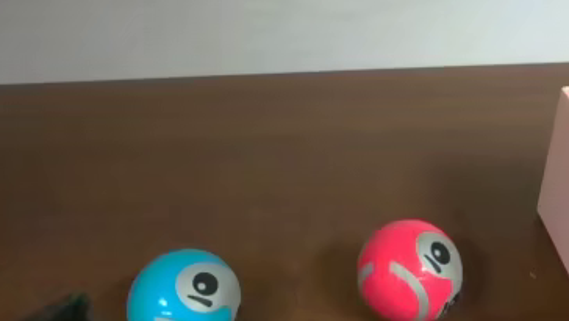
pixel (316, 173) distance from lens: 0.440 m
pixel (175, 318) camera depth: 0.259 m
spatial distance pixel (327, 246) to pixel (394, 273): 0.098 m
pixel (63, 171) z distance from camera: 0.484 m
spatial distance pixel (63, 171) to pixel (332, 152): 0.243 m
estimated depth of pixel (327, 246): 0.362 m
